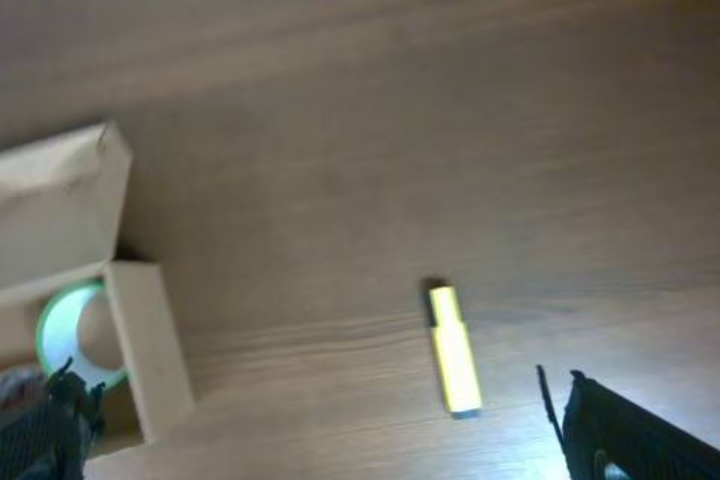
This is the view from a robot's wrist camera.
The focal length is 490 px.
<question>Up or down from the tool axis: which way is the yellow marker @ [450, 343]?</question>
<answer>down</answer>
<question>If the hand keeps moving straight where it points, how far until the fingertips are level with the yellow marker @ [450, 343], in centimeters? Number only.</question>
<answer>27.1</answer>
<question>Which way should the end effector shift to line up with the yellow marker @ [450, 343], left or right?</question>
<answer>right</answer>
